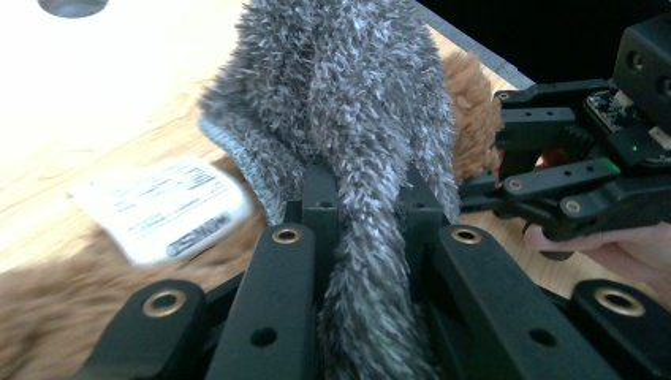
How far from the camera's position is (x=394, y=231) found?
0.271ft

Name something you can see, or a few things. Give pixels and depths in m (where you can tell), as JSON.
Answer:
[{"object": "white tag", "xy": [162, 208]}, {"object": "grey cloth", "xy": [356, 119], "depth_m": 0.095}]

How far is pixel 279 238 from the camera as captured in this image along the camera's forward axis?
0.255ft

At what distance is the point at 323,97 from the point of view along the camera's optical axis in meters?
0.10

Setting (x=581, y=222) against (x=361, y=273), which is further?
(x=581, y=222)

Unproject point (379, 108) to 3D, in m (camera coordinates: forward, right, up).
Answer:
(0.098, 0.012, 0.023)

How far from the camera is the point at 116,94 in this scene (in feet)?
0.80

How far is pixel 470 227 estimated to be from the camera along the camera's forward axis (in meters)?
0.08

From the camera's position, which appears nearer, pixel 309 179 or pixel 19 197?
pixel 309 179

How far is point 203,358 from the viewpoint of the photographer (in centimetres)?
6.1

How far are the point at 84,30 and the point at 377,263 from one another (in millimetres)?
310

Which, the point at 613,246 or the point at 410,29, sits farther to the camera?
the point at 613,246

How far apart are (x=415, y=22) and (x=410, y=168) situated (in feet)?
0.17

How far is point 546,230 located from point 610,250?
0.306 ft

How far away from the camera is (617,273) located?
0.706ft

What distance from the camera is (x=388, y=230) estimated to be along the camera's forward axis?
0.08 metres

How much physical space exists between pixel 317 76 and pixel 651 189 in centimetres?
13.9

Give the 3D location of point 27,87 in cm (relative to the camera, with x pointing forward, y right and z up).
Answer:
(23.2, -20.9, 7.0)
